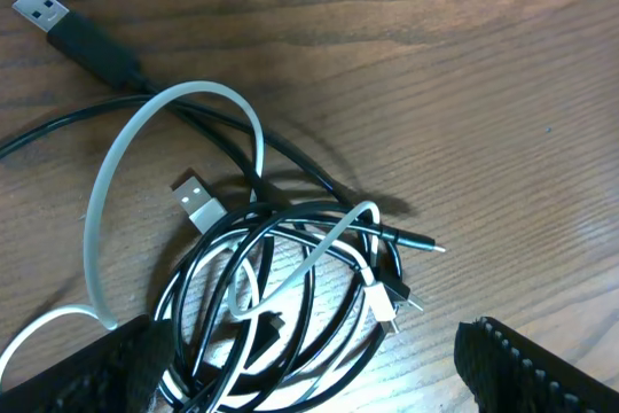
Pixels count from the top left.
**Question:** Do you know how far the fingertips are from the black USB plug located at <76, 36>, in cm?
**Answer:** 13.2 cm

